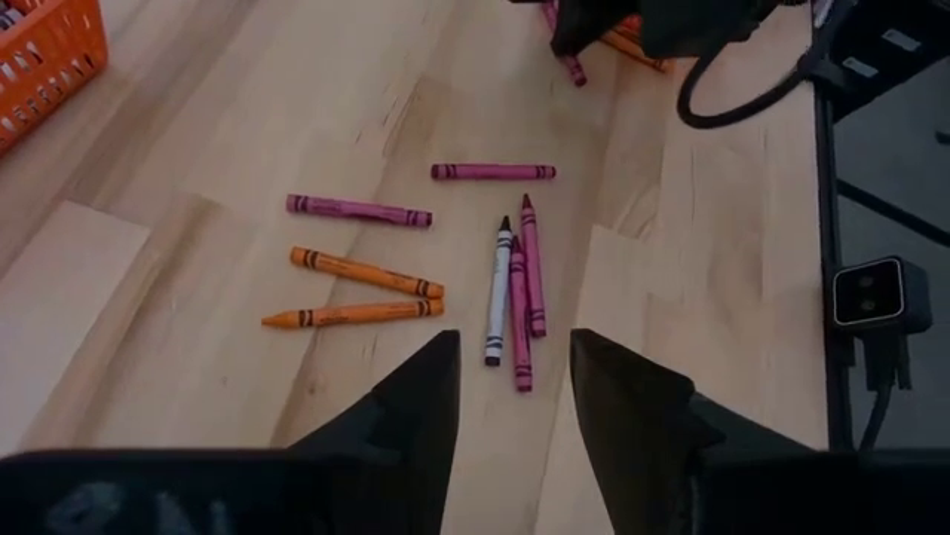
Which direction, left or right, in the image should the orange crayon at (308, 259) be carried to place it onto the thin magenta crayon at (529, 217)?
Options: right | left
right

If this image were mirrored top-to-bottom, would the thin magenta crayon at (529, 217) then be to the right or left of the orange crayon at (308, 259)?
Options: right | left
right

